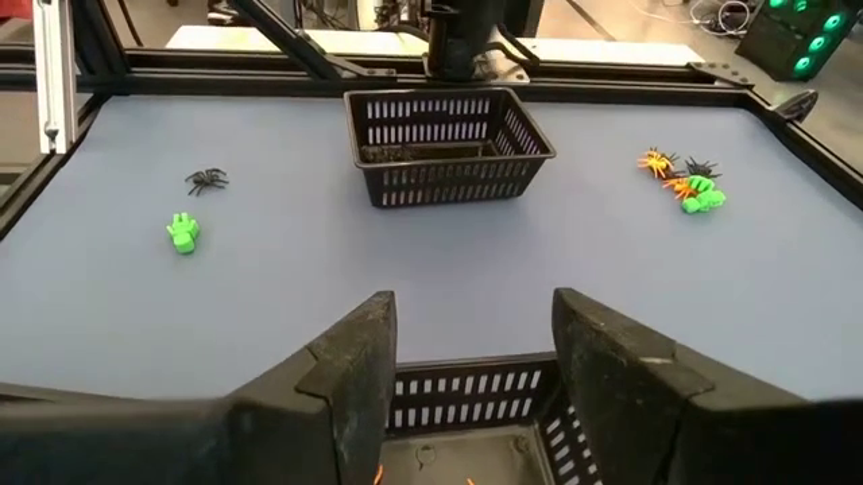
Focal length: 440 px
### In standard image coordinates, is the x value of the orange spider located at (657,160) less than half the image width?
no

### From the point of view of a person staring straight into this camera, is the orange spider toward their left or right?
left

